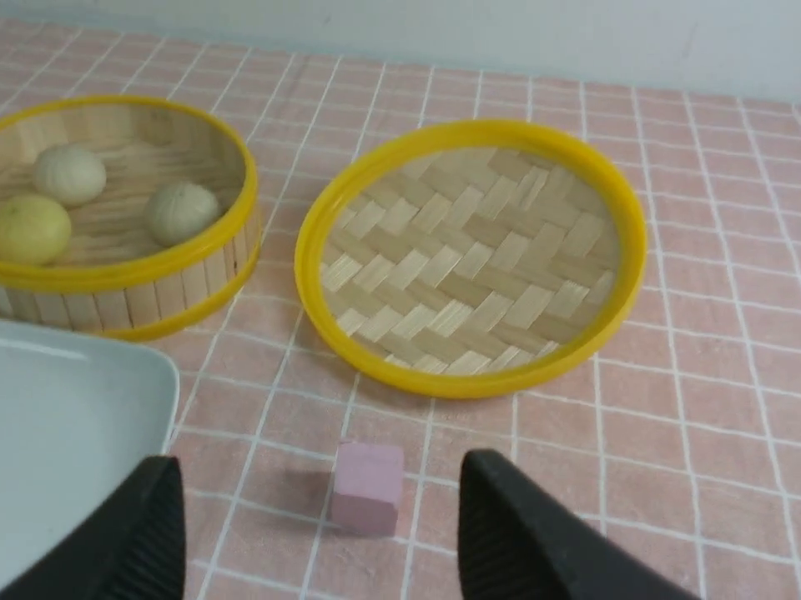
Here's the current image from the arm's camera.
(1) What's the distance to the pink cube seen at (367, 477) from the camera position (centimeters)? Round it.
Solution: 39
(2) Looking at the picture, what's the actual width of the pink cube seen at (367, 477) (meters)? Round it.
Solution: 0.03
